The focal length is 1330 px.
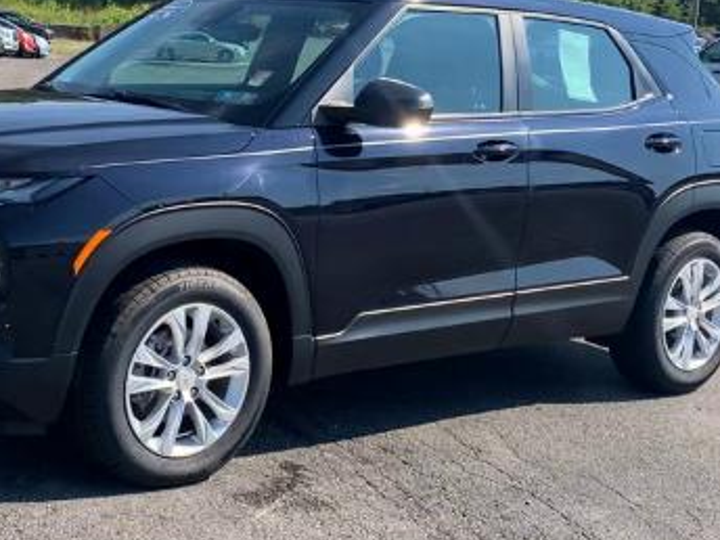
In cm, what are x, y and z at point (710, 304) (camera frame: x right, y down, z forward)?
(164, 16, 643)

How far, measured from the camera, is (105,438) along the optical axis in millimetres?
4335

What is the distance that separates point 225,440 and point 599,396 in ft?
7.37

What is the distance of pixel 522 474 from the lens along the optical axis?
5074mm

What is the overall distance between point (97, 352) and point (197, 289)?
0.41 meters

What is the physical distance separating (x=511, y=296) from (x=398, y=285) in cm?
63

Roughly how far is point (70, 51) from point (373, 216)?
52.4 m

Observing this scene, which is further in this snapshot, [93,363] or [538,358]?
[538,358]

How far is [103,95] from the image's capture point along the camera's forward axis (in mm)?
5252

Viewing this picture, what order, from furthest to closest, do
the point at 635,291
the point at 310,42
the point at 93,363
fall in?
the point at 635,291
the point at 310,42
the point at 93,363

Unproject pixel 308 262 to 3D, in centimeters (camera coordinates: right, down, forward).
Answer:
(-18, -3, 473)

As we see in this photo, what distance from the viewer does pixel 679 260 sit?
6179mm

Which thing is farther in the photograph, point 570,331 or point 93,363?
point 570,331

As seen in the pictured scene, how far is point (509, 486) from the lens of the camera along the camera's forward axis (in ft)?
16.1

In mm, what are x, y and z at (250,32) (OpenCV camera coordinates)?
(-442, -959, 5332)

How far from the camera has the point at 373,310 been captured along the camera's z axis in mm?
4980

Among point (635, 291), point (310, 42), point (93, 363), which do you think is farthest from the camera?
point (635, 291)

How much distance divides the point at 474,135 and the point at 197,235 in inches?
53.8

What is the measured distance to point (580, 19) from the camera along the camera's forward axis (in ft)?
19.6

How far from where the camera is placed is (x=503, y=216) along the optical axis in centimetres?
535

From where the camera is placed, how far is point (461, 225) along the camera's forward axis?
205 inches

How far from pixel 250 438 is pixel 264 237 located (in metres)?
0.94

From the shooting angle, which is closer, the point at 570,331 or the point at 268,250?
the point at 268,250
